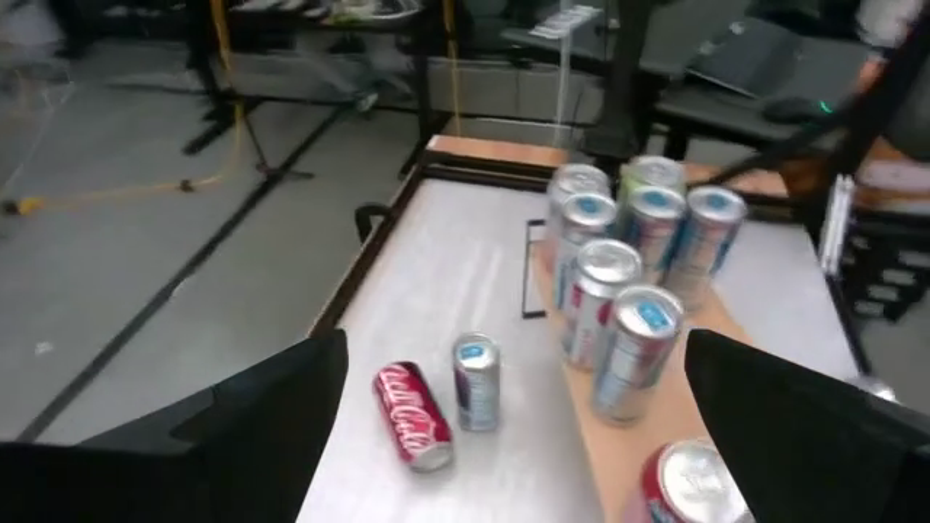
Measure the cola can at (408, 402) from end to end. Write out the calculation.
Physical size ≈ 12.8 cm
Opposite edges: (393, 364), (435, 468)
Size in the image = √((435 − 393)² + (468 − 364)²) = 112 px
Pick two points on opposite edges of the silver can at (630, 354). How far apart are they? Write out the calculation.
Physical size ≈ 4.2 cm
Opposite edges: (608, 347), (663, 364)
Size in the image = √((663 − 608)² + (364 − 347)²) = 58 px
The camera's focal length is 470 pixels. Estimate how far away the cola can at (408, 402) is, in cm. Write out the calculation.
Depth = focal length × physical size / size in the image = 470 × 12.8 / 112 = 53.7 cm
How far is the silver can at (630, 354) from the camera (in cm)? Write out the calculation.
Depth = focal length × physical size / size in the image = 470 × 4.2 / 58 = 34.0 cm
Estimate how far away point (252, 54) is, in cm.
353.3
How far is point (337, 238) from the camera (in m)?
2.12
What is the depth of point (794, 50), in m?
1.19
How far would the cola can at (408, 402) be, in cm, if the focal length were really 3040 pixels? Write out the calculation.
Depth = focal length × physical size / size in the image = 3040 × 12.8 / 112 = 347.4 cm
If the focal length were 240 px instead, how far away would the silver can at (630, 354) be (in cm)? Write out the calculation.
Depth = focal length × physical size / size in the image = 240 × 4.2 / 58 = 17.4 cm
